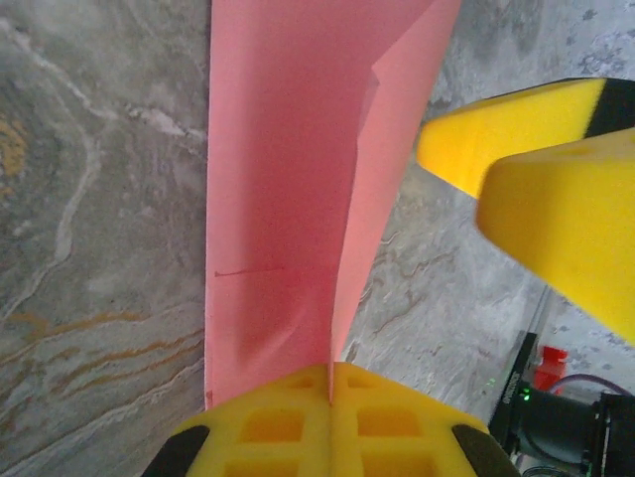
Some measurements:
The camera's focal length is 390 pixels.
Which is further off, the surface at (317, 376) or the surface at (345, 168)?
=> the surface at (345, 168)
Which sits further from the lens, the surface at (520, 413) or the surface at (261, 413)?
=> the surface at (520, 413)
How far away does the surface at (407, 443) sit from the point where this was shot? [cm]
=> 5.8 cm
What's the distance to the surface at (257, 383) from the camera position? [cm]
=> 10.1 cm
How far away from the viewer does the surface at (99, 415) sit? [cm]
=> 7.0 cm
